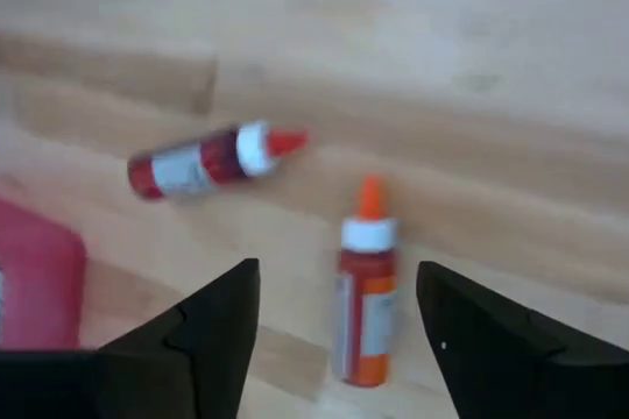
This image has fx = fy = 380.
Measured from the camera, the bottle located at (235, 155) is 0.22 m away.
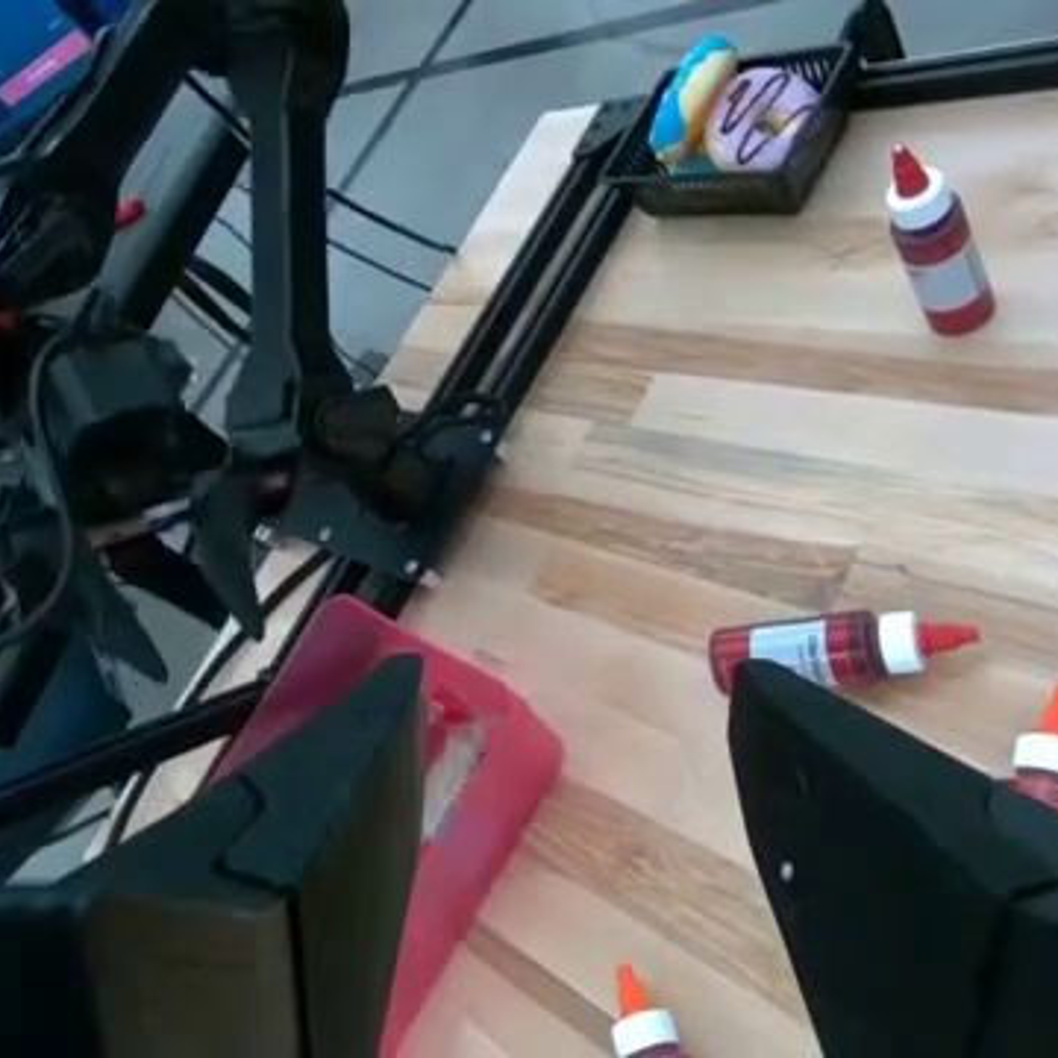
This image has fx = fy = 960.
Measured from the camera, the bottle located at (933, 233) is 0.47 m away.
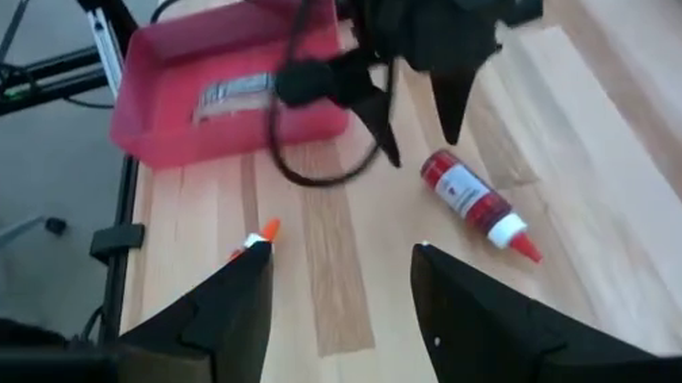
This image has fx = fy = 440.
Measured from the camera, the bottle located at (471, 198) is 0.36 m away.
